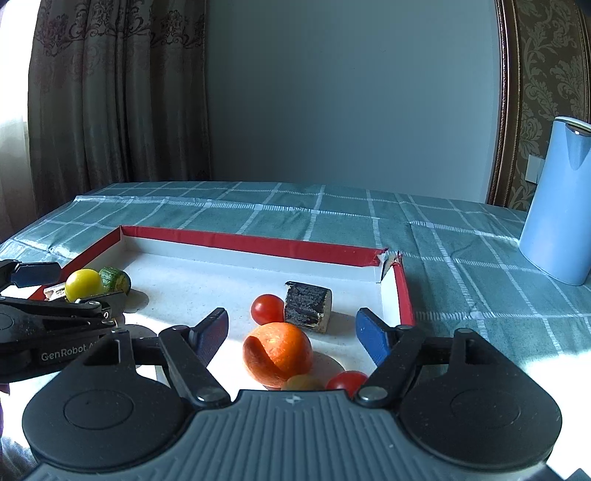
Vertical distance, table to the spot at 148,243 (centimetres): 1.5
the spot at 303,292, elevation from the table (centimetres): 3.1
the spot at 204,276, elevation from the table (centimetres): 0.0
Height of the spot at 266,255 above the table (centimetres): 1.7
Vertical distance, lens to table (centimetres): 15.7
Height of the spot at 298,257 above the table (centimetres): 1.8
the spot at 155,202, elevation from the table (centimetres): 0.0
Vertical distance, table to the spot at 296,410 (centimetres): 10.1
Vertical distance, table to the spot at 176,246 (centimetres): 1.7
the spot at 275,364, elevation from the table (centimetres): 2.4
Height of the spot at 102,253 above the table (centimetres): 1.7
